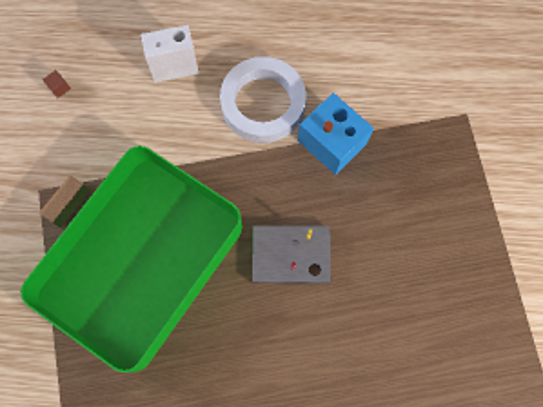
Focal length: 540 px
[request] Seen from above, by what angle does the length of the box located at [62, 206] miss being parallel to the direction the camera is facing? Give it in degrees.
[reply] 32
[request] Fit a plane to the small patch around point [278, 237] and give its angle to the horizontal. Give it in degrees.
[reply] 0
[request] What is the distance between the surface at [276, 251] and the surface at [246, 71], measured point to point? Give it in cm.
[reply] 24.5
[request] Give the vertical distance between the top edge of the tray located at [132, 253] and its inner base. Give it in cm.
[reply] 4.5
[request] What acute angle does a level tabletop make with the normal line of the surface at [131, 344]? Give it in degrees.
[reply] 90
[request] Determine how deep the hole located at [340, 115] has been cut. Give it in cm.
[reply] 1.9
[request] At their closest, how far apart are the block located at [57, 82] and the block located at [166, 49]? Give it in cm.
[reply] 11.3
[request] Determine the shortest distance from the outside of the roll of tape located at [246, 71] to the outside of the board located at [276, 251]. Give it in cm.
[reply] 11.8
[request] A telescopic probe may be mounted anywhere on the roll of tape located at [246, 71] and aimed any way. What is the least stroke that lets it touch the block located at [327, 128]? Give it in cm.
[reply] 1.3
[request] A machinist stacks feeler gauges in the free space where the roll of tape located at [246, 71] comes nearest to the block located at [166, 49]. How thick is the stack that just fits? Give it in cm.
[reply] 4.3
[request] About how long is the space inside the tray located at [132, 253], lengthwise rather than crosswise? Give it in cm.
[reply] 23.0
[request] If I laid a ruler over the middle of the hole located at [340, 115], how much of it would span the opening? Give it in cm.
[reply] 1.9
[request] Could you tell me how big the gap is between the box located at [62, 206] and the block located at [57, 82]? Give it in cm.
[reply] 12.3
